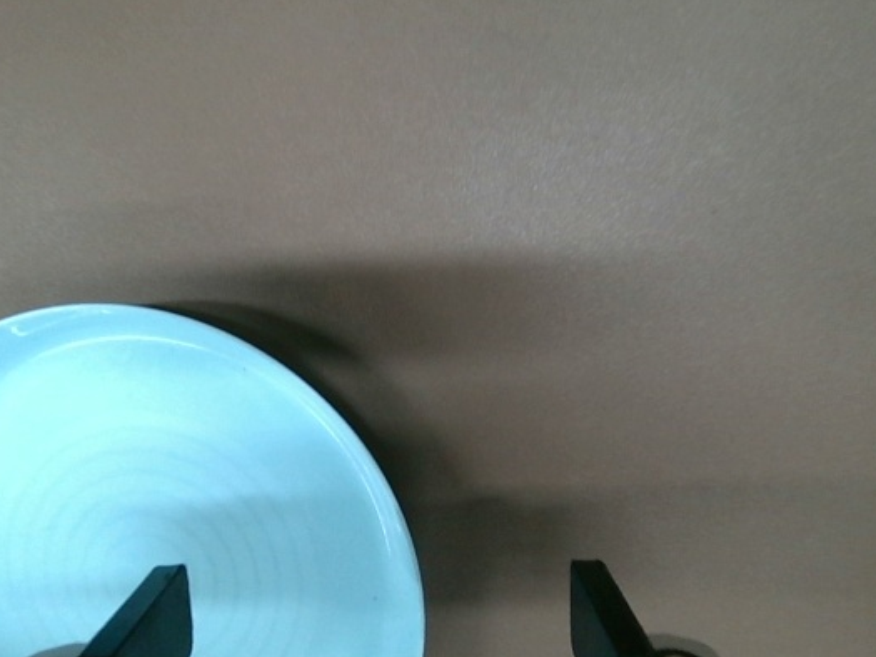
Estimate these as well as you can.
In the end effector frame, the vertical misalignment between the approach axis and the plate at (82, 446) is 20 millimeters up.
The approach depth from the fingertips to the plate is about 47 millimeters.
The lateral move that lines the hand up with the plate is 99 millimeters left.
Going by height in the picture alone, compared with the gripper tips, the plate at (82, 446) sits higher.
